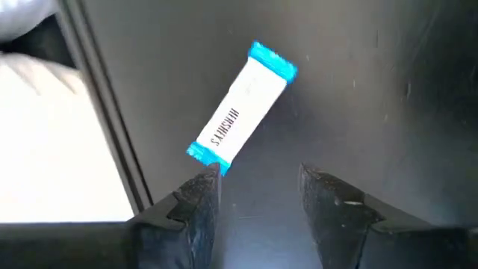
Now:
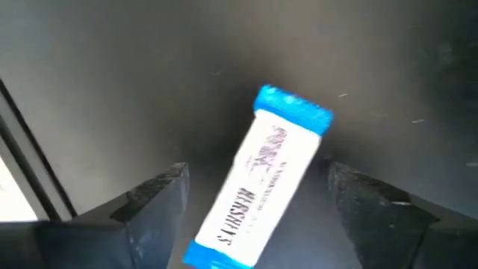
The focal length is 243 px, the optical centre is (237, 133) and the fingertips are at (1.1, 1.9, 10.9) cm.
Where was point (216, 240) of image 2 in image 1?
[210, 141]
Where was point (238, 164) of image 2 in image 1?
[232, 91]
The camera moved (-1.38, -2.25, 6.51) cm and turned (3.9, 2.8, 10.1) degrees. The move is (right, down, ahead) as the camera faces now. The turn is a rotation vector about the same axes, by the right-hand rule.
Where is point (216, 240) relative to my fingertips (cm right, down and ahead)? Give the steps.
In image 1: (210, 141)
Lens distortion: small
Corrected for the turn = (210, 141) rotated by (-3.9, -2.8, -10.1) degrees = (201, 163)
Parallax in y = 163 - 240 = -77 px
Pixels from centre = 163 - 133 = 30 px
Depth = (focal length · move down - pixels from centre · move ahead) / parallax = (243 · (-2.25) - 30 · 6.51) / (-77) = (-546.75 - 195.3) / (-77) = -742.05 / (-77) = 9.6 cm
Right of the camera = (x - centre x) · depth / focal length = (216 - 237) · 9.6 / 243 = -0.8 cm
Down from the camera = (y - centre y) · depth / focal length = (240 - 133) · 9.6 / 243 = 4.2 cm
Offset = (right, down, depth) - fingertips = (-0.8, 4.2, 9.6) - (1.1, 1.9, 10.9) = (-1.9, 2.3, -1.3) cm
Between the fingers? no
